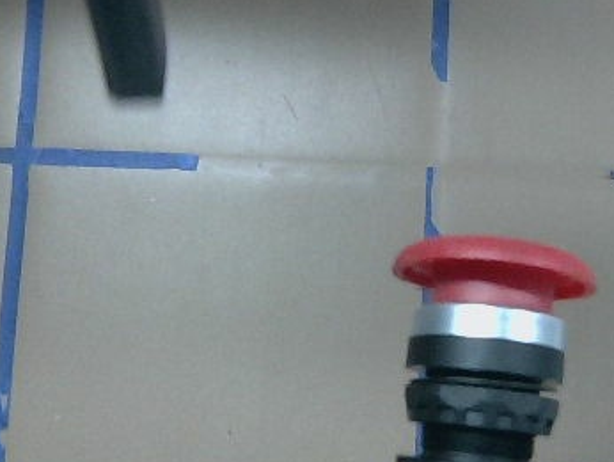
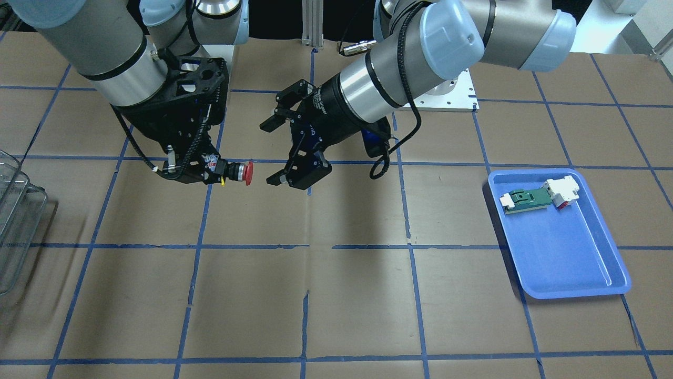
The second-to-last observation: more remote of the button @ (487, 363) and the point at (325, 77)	The point at (325, 77)
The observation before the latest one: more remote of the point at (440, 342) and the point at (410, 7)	The point at (410, 7)
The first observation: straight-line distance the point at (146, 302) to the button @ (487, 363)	356 mm
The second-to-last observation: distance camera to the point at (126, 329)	479 mm
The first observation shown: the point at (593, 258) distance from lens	451 mm
